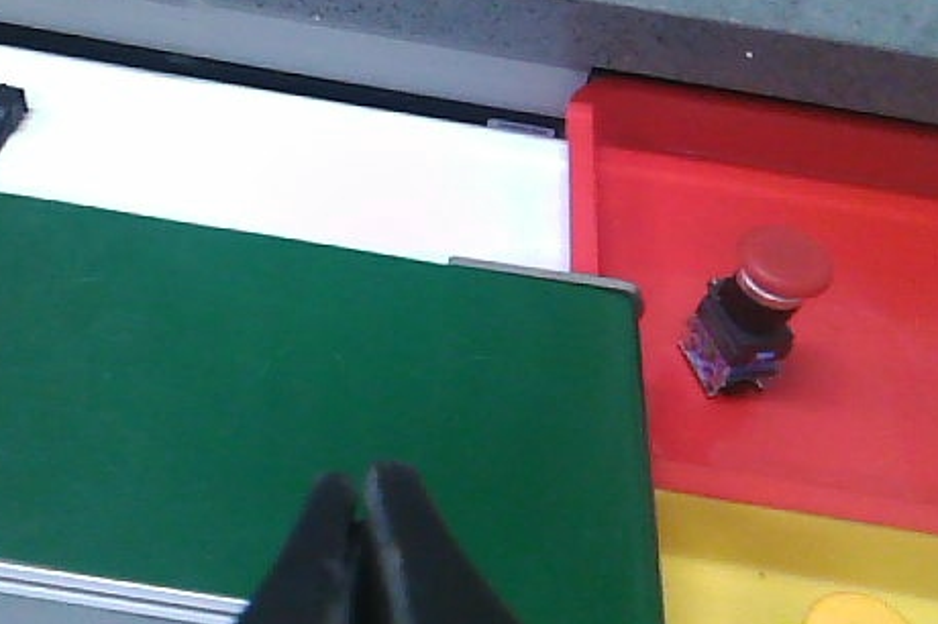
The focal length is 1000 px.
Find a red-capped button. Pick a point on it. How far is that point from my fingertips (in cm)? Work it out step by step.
Where the fingertips would meet: at (372, 547), depth: about 11.7 cm
Red-capped button: at (784, 272), depth: about 39.0 cm
Forward = object depth - fingertip depth = 39.0 - 11.7 = 27.3 cm
Right of the fingertips: about 16.1 cm
Down from the fingertips: about -3.3 cm
Straight-line distance = sqrt(forward^2 + right^2 + down^2) = sqrt(27.3^2 + 16.1^2 + (-3.3)^2) = 31.9 cm
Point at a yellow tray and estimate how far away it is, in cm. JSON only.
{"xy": [749, 567], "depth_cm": 38.3}
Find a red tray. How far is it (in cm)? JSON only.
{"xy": [883, 425], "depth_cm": 43.6}
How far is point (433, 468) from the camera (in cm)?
32.7
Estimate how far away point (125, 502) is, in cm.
30.9
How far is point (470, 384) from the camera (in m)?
0.350
